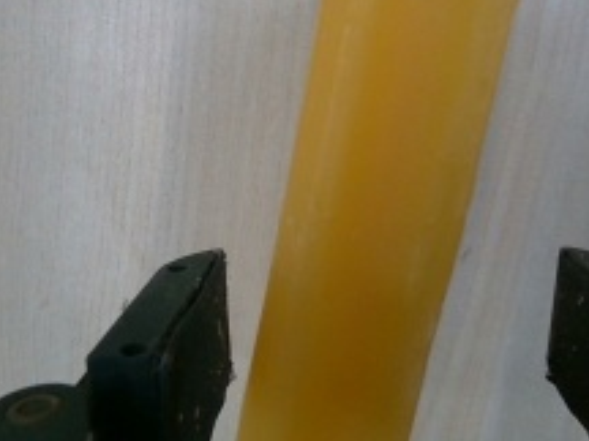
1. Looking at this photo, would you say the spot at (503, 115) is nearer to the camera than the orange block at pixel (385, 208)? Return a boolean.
false
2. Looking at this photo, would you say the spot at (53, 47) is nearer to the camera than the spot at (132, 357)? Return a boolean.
false
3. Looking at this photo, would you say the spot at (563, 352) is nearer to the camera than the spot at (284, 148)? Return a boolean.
true
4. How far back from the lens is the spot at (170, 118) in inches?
6.4 in
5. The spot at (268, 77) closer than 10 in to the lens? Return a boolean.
true
